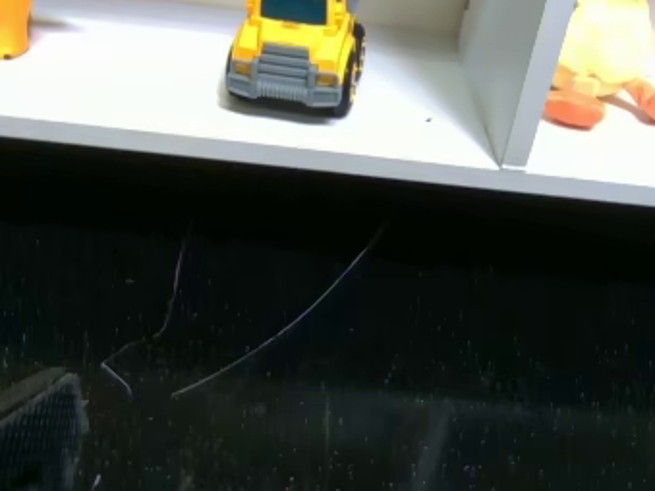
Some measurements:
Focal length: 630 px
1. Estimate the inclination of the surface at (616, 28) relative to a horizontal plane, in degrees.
54 degrees
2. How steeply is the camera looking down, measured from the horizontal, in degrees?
37 degrees
